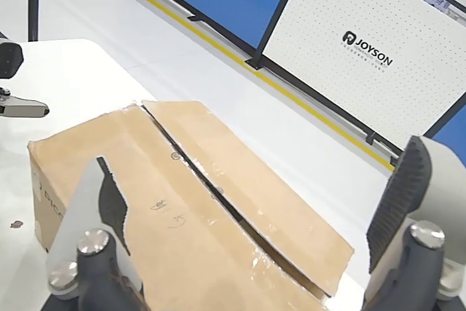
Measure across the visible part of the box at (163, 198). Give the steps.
Physical span ≈ 31.4 cm
Endpoints: (54, 135), (328, 295)
Span in pixels = sqrt((328 - 54)^2 + (295 - 135)^2) = 317 px
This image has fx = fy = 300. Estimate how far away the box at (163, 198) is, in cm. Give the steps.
Depth = focal length * physical span / span in pixels = 300 * 31.4 / 317 = 29.7 cm
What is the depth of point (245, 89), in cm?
214.2
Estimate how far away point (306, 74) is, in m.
2.450
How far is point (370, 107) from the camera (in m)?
2.345
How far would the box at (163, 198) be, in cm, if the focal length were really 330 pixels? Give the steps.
Depth = focal length * physical span / span in pixels = 330 * 31.4 / 317 = 32.7 cm
